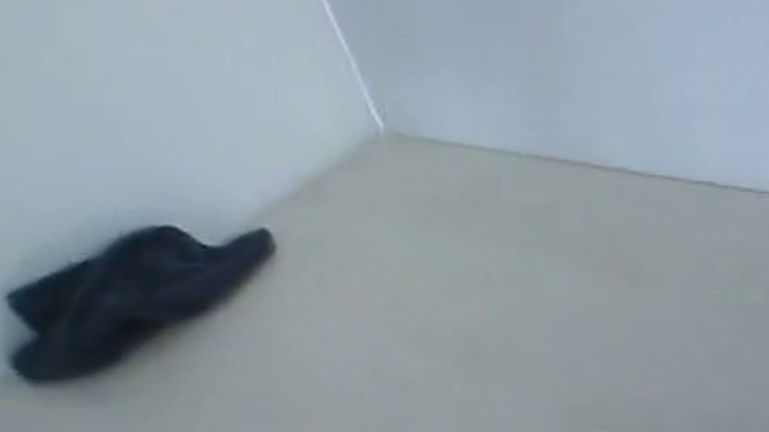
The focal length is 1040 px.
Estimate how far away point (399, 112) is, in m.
0.89
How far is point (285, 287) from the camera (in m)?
0.78
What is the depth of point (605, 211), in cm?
69.6
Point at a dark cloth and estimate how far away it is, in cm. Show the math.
Location: (137, 298)
Edge pixels: (13, 352), (266, 227)
Apparent size = sqrt((266 - 13)**2 + (352 - 227)**2) = 282 px
Real size ~ 21.3 cm
Distance = focal length * real size / apparent size = 1040 * 21.3 / 282 = 78.6 cm
